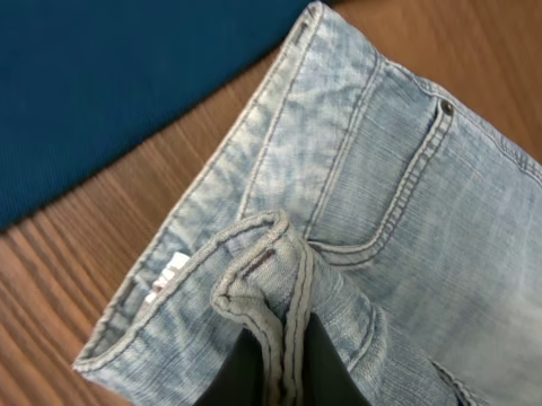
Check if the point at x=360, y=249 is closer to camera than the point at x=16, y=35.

no

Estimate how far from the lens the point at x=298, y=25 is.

179 mm

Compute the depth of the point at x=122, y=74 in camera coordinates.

155 mm

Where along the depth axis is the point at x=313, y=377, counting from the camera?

64 mm

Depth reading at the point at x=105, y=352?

156 mm

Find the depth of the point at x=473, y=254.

228 mm

